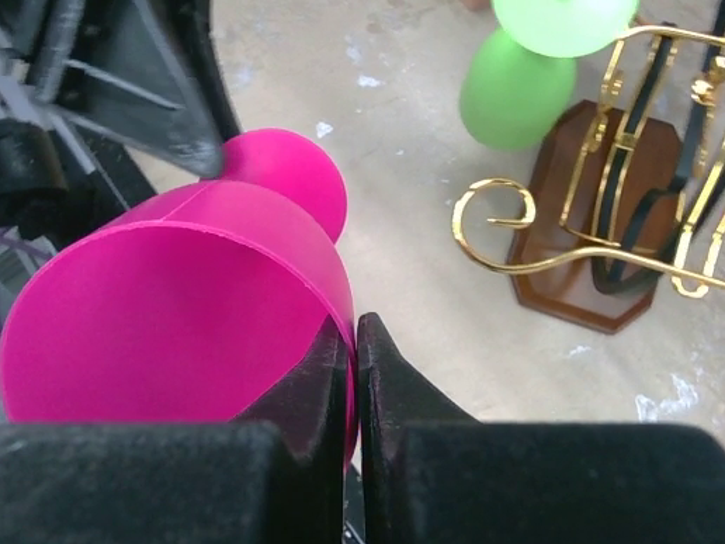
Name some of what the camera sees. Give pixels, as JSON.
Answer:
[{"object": "wine glass rack", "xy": [559, 172]}]

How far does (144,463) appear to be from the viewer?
3.3 cm

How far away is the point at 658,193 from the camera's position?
37.0cm

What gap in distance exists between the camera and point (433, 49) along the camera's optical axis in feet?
1.90

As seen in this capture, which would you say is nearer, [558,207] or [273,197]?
[273,197]

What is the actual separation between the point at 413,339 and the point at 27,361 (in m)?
0.43

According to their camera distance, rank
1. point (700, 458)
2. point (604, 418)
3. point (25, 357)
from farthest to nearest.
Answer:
point (604, 418) → point (25, 357) → point (700, 458)

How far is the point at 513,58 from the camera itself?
14.04 inches

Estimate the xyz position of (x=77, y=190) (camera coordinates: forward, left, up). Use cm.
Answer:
(54.8, 28.6, 8.2)

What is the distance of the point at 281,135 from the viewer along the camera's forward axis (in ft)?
0.88

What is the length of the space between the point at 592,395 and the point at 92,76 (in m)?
0.48

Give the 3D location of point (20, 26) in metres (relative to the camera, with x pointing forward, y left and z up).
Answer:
(0.219, 0.139, 0.100)

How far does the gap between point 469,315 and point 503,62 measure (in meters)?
0.25

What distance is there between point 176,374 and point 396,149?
1.445 ft

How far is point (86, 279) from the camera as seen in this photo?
14.1cm

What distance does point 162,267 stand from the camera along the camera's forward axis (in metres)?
0.17

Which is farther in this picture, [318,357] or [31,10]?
[31,10]

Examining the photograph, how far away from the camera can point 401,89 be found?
1.890ft
